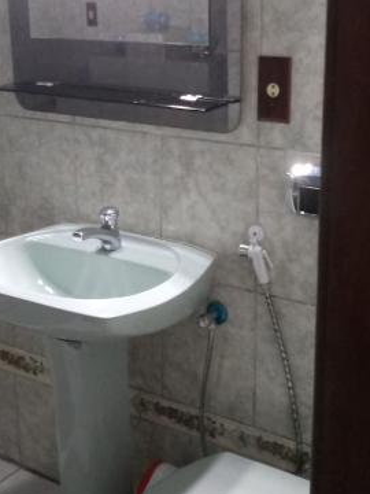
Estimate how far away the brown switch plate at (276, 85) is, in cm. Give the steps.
Edges: (275, 55), (274, 123)
True span: about 14.5 cm
Apparent span = sqrt((275 - 274)^2 + (123 - 55)^2) = 68 px
Focal length: about 770 px
Depth = focal length * true span / apparent span = 770 * 14.5 / 68 = 164.2 cm
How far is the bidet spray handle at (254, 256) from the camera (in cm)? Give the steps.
Edges: (248, 228), (265, 288)
True span: about 14.1 cm
Apparent span = sqrt((265 - 248)^2 + (288 - 228)^2) = 62 px
Depth = focal length * true span / apparent span = 770 * 14.1 / 62 = 175.1 cm
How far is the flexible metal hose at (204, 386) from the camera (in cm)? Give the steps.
Edges: (210, 320), (201, 454)
True span: about 33.3 cm
Apparent span = sqrt((210 - 201)^2 + (454 - 320)^2) = 134 px
Depth = focal length * true span / apparent span = 770 * 33.3 / 134 = 191.4 cm
